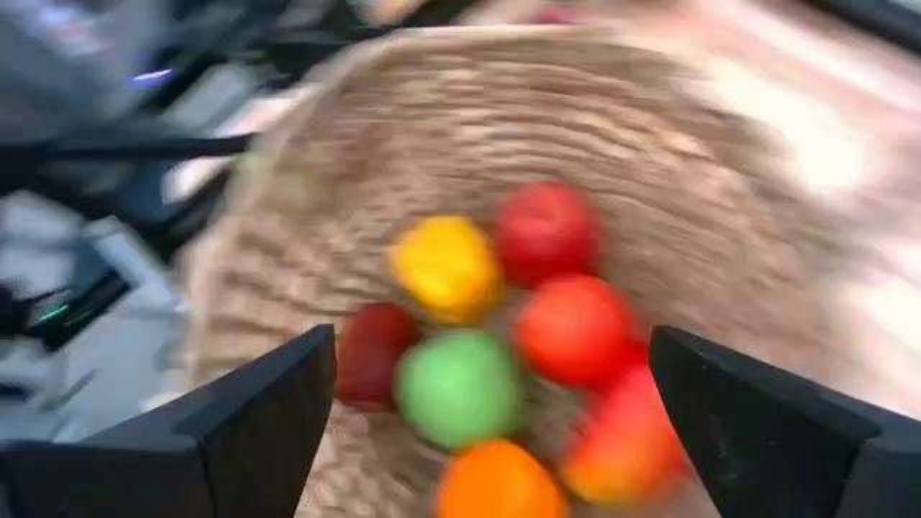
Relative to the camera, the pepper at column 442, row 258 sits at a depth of 33 centimetres.
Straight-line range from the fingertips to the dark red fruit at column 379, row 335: 25 centimetres.
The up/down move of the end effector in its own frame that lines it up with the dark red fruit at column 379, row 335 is 12 centimetres down.
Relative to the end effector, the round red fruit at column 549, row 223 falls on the right.
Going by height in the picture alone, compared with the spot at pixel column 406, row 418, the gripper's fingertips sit higher.
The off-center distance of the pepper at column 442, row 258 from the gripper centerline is 2 centimetres to the left.
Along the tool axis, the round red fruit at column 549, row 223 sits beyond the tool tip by 21 centimetres.
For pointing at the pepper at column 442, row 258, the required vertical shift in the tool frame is down.
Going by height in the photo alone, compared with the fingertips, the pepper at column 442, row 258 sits higher.
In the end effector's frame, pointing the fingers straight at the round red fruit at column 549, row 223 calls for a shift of 5 centimetres to the right and 3 centimetres down.
